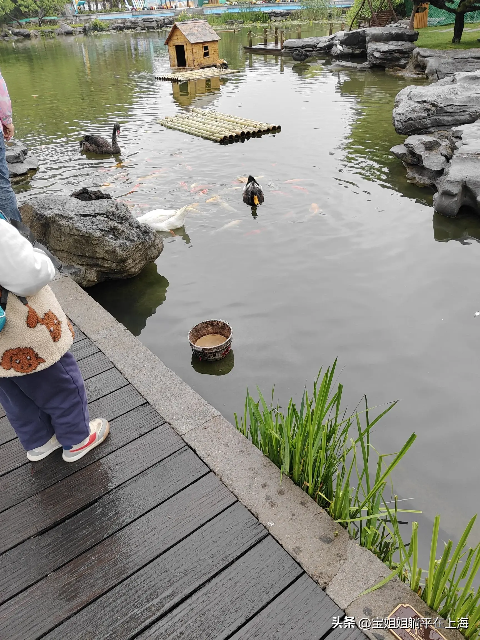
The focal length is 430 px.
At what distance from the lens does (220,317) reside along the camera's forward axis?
188 inches

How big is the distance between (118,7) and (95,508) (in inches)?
3312

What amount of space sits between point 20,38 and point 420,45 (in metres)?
47.2

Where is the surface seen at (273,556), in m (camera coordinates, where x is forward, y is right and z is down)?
(2.00, 0.16, 1.11)

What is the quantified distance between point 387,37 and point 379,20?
430 cm

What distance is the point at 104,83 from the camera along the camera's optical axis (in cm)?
1900

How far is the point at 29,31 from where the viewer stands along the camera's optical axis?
49.0 meters

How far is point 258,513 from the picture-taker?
2.19 meters

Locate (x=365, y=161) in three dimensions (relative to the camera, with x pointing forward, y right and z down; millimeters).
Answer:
(9047, 2657, -3357)

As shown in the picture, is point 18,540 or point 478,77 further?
point 478,77

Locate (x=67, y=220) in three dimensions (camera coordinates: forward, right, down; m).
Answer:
(4.84, -1.95, -1.13)

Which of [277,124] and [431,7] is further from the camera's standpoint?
[431,7]

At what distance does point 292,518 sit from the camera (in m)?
2.14

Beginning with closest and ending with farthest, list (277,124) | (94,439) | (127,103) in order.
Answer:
(94,439) → (277,124) → (127,103)

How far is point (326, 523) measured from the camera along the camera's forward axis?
6.96ft

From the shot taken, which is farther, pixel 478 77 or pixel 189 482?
pixel 478 77

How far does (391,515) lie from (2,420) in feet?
8.02

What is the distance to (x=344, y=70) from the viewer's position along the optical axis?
65.4 feet

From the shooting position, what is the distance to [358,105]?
1348 cm

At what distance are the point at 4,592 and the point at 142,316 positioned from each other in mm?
3261

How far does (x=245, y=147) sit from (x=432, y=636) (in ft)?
34.0

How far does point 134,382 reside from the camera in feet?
10.1

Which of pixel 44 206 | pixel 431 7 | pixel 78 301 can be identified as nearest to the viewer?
pixel 78 301
